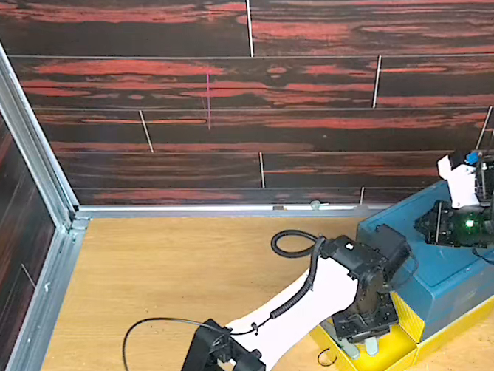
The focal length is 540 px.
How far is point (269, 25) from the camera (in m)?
0.910
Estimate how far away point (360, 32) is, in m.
0.921
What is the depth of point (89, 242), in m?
1.194
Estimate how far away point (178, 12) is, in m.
0.895
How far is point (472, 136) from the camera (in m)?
1.104
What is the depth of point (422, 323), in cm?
87.3
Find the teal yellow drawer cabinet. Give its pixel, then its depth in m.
(446, 284), 0.825 m
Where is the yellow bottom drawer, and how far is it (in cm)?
(397, 350), 99.4 cm
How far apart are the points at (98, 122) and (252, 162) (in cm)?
32.1
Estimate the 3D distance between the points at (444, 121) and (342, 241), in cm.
48.2
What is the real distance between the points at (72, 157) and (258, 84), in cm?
44.5
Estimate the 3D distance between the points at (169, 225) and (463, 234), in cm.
68.1
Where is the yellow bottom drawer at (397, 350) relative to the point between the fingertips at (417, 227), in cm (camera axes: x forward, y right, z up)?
8.3, -1.9, -22.1
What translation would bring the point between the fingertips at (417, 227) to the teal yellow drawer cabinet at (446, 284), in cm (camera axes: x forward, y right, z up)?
-8.7, 2.5, -9.4
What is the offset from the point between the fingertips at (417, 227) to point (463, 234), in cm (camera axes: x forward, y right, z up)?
-12.2, 4.0, -1.9
